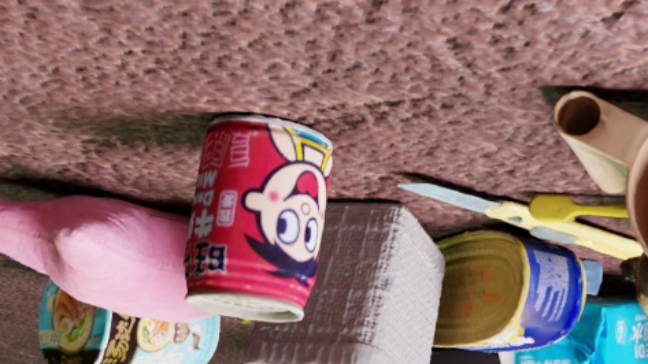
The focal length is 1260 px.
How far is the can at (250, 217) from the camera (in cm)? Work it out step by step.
Edge pixels: (273, 117), (243, 320)
Actual span ≈ 10.5 cm
Span in the image = √((273 − 243)² + (320 − 117)²) = 205 px
Distance from the camera = focal length × actual span / span in the image = 1260 × 10.5 / 205 = 64.5 cm
